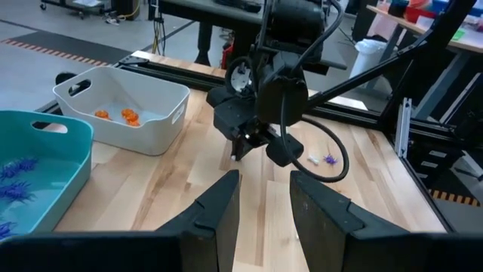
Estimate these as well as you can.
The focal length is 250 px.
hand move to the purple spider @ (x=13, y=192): left by 30.9 centimetres, down by 11.8 centimetres, forward by 17.4 centimetres
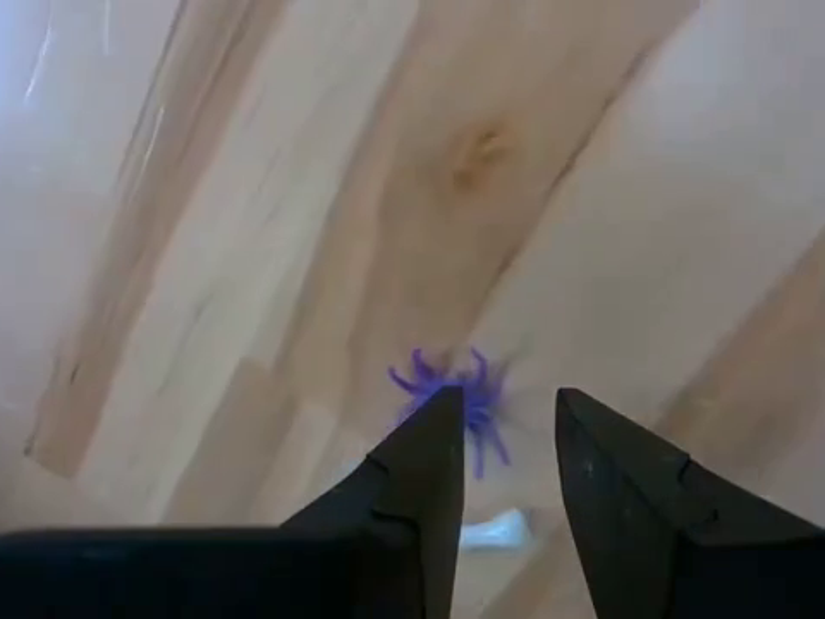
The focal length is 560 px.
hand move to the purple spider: left by 0.6 centimetres, down by 1.1 centimetres, forward by 1.9 centimetres
